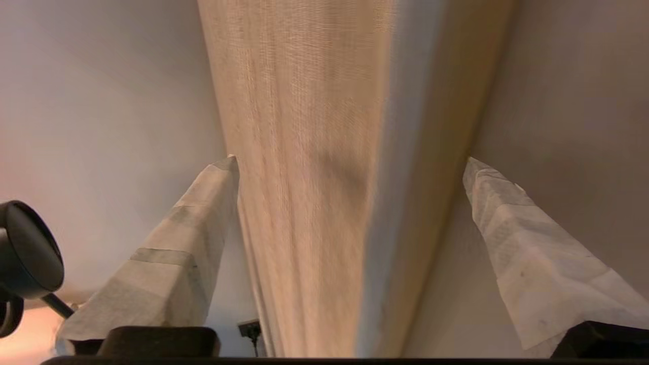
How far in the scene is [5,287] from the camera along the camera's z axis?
1.248 feet

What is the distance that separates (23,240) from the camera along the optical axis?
0.40m

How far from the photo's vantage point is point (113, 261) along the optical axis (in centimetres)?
75.2

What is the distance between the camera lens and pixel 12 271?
14.93 inches

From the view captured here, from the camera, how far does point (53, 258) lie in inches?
18.22

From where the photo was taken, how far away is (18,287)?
389mm

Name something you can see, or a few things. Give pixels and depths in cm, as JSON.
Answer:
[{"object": "wall socket", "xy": [250, 329], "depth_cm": 94.5}]

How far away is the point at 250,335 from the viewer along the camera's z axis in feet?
3.12

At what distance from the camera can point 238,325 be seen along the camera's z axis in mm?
970
